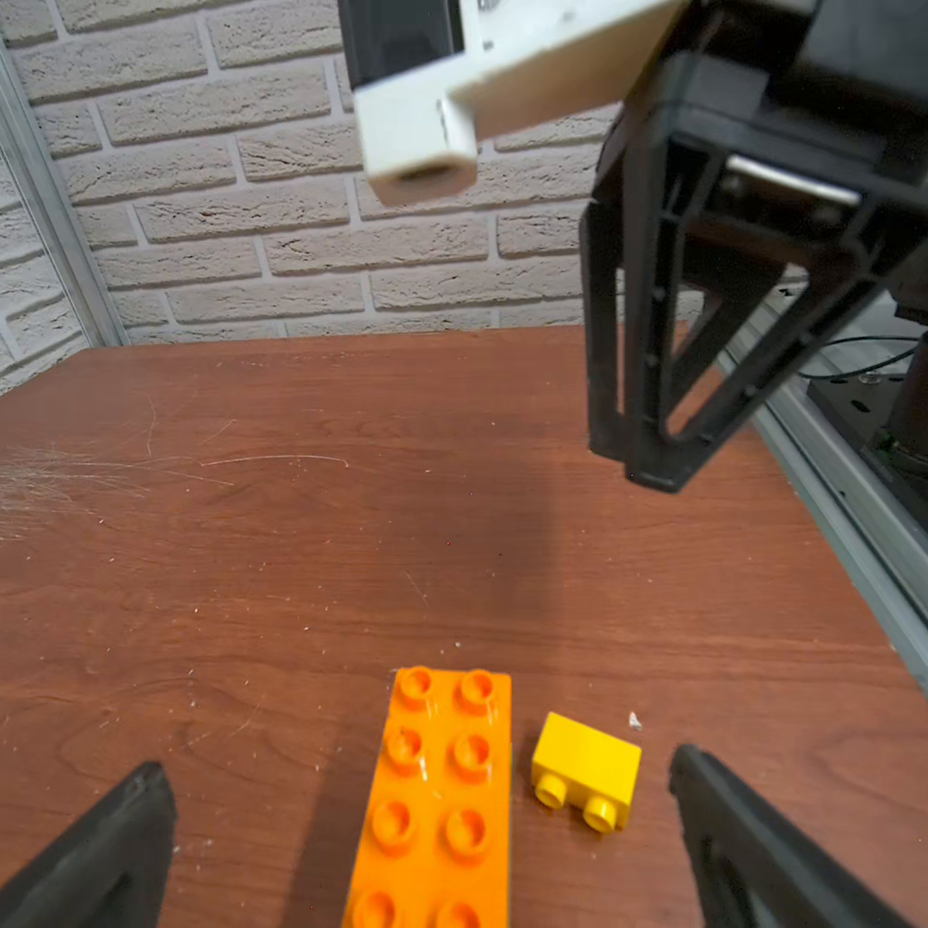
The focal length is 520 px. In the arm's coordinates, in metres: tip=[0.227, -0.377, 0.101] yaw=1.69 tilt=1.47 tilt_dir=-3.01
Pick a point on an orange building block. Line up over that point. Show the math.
Orange building block: at (433, 845)
Where the gripper would land: (445, 839)
Offset right in the picture ≈ -0.002 m
Offset up in the picture ≈ 0.000 m
Picture right, in the arm's axes = (cos(yaw), sin(yaw)) = (cos(1.69), sin(1.69)) = (-0.119, 0.993)
Picture up, in the arm's axes = (-sin(yaw), cos(yaw)) = (-0.993, -0.119)
Move = offset right * picture right + offset up * picture up = -0.002 * (-0.119, 0.993) + 0.000 * (-0.993, -0.119) = (0.000, -0.002) m
Goal = tip + move = (0.227, -0.377) + (0.000, -0.002) = (0.227, -0.379) m
Distance to move = sqrt(0.000^2 + (-0.002)^2) = 0.002 m
Lined up before moving (within 0.02 m)? 0.002 < 0.02, so yes
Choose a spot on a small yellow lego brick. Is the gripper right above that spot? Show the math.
Small yellow lego brick: at (588, 765)
Where the gripper would land: (445, 839)
Offset right in the picture ≈ 0.041 m
Offset up in the picture ≈ 0.042 m
Picture right, in the arm's axes = (cos(yaw), sin(yaw)) = (cos(1.69), sin(1.69)) = (-0.119, 0.993)
Picture up, in the arm's axes = (-sin(yaw), cos(yaw)) = (-0.993, -0.119)
Move = offset right * picture right + offset up * picture up = 0.041 * (-0.119, 0.993) + 0.042 * (-0.993, -0.119) = (-0.047, 0.036) m
Goal = tip + move = (0.227, -0.377) + (-0.047, 0.036) = (0.180, -0.341) m
Distance to move = sqrt((-0.047)^2 + 0.036^2) = 0.059 m
Lined up (within 0.02 m)? 0.059 >= 0.02, so no
